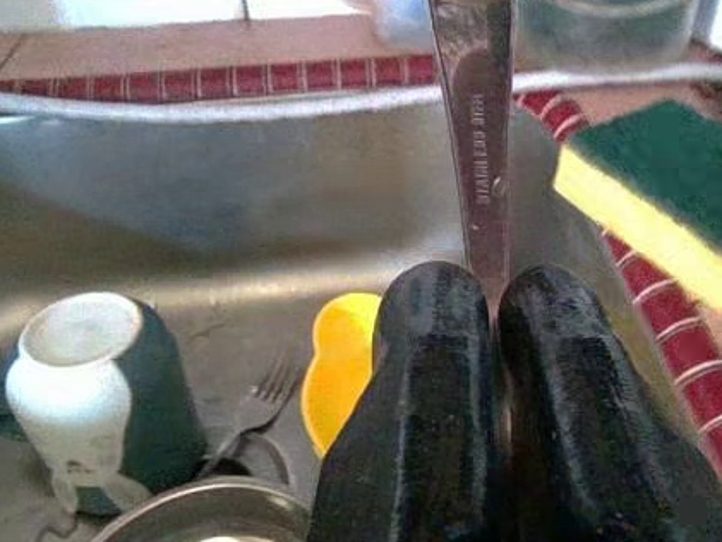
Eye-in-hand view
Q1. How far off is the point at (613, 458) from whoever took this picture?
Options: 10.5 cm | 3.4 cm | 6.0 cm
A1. 6.0 cm

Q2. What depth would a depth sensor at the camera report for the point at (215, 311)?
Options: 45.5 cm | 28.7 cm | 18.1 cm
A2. 45.5 cm

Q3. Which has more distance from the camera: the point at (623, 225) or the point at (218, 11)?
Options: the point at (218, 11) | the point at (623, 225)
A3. the point at (218, 11)

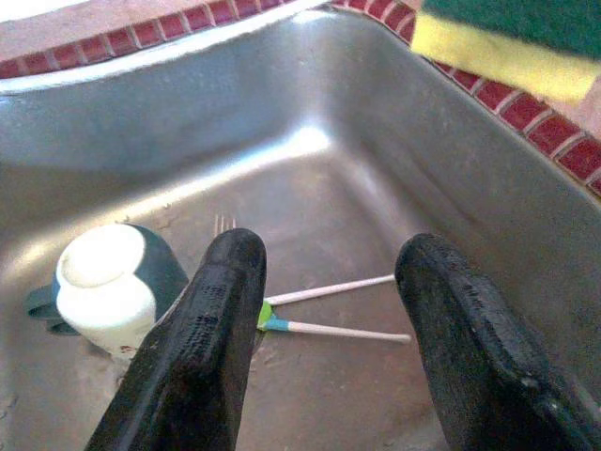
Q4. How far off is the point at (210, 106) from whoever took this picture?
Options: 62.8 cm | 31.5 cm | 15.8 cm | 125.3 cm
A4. 31.5 cm

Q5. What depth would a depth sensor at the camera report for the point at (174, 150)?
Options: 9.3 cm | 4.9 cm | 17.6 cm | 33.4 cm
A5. 33.4 cm

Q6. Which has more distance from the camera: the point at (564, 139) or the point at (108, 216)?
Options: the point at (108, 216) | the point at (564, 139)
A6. the point at (108, 216)

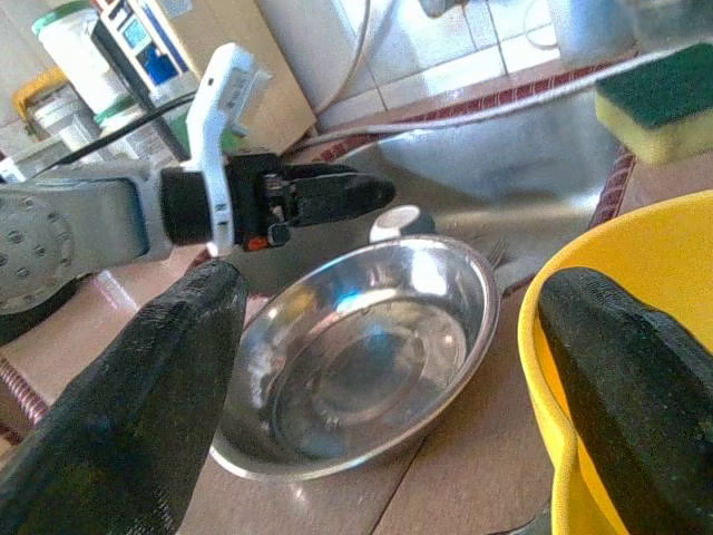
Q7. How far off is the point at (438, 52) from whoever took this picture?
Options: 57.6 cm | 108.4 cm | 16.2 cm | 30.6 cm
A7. 57.6 cm

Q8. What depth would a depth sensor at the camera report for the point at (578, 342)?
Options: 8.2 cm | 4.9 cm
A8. 8.2 cm

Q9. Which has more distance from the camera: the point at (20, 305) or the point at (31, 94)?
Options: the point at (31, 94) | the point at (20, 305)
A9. the point at (31, 94)

